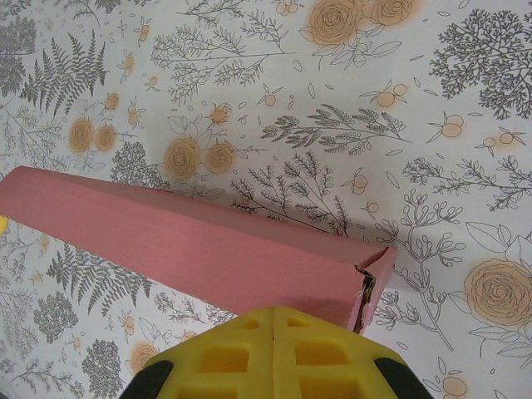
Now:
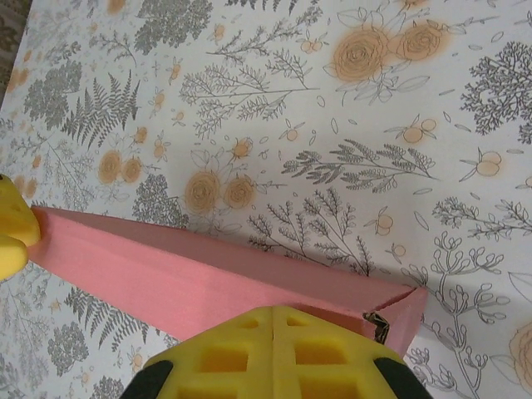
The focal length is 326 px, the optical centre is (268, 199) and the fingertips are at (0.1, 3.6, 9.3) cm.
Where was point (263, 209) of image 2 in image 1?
[244, 174]
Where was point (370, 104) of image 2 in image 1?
[345, 69]
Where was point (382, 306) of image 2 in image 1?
[367, 262]
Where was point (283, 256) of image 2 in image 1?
[266, 217]
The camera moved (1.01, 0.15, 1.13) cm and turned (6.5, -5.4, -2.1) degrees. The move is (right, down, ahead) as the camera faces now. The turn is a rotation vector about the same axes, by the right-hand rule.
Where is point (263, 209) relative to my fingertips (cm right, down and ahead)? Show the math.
In image 1: (244, 174)
Lens distortion: small
Without the rotation = (244, 174) rotated by (-6.5, 5.4, 2.1) degrees = (275, 211)
Parallax in x = 275 - 263 = 12 px
Pixels from centre = 275 - 268 = 7 px
Depth = (focal length * move right - pixels from centre * move ahead) / parallax = (326 * 1.01 - 7 * 1.13) / 12 = (329.26 - 7.91) / 12 = 321.35 / 12 = 26.8 cm
Right of the camera = (x - centre x) * depth / focal length = (263 - 268) * 26.8 / 326 = -0.4 cm
Down from the camera = (y - centre y) * depth / focal length = (209 - 199) * 26.8 / 326 = 0.8 cm
From the fingertips = (right, down, depth) - fingertips = (-0.4, 0.8, 26.8) - (0.1, 3.6, 9.3) = (-0.5, -2.8, 17.5) cm
If I closed now, would that point be between the fingertips? no
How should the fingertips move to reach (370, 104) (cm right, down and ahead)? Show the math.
In image 1: (345, 69)
Lens distortion: small
Without the rotation = (345, 69) rotated by (-6.5, 5.4, 2.1) degrees = (379, 111)
Parallax in x = 379 - 370 = 9 px, too small to triangulate
Depth: about 23.2 cm
Right of the camera = (x - centre x) * depth / focal length = (370 - 268) * 23.2 / 326 = 7.3 cm
Down from the camera = (y - centre y) * depth / focal length = (104 - 199) * 23.2 / 326 = -6.8 cm
From the fingertips = (right, down, depth) - fingertips = (7.3, -6.8, 23.2) - (0.1, 3.6, 9.3) = (7.2, -10.4, 13.9) cm
If I closed now, would that point be between the fingertips? no
